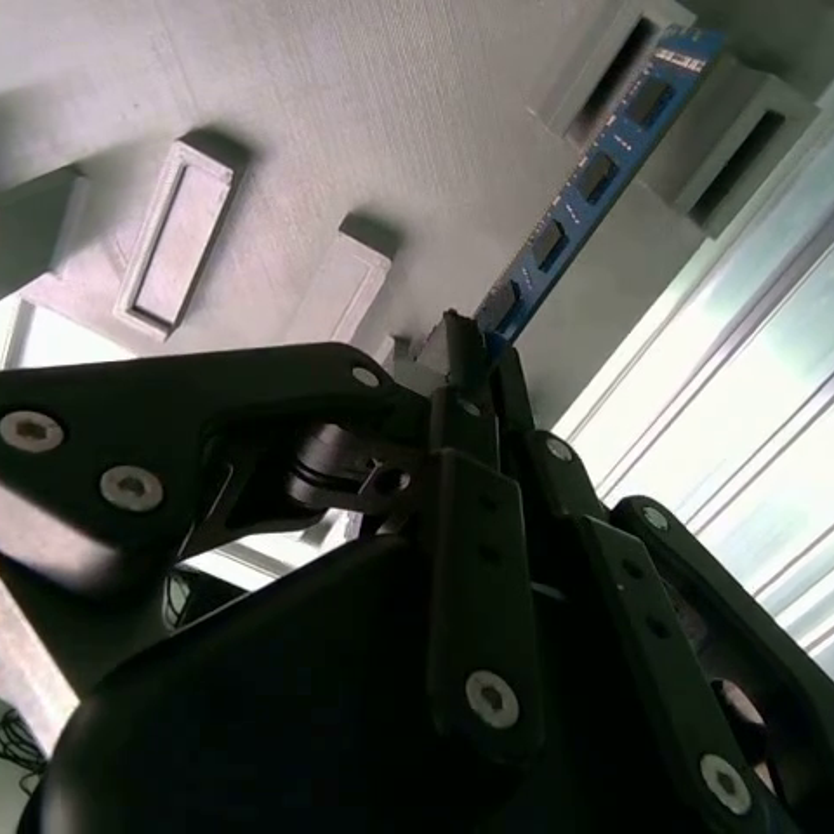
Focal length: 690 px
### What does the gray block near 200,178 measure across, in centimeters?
1.8

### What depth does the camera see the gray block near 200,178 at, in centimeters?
17.9

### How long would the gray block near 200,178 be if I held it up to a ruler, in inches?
2.3

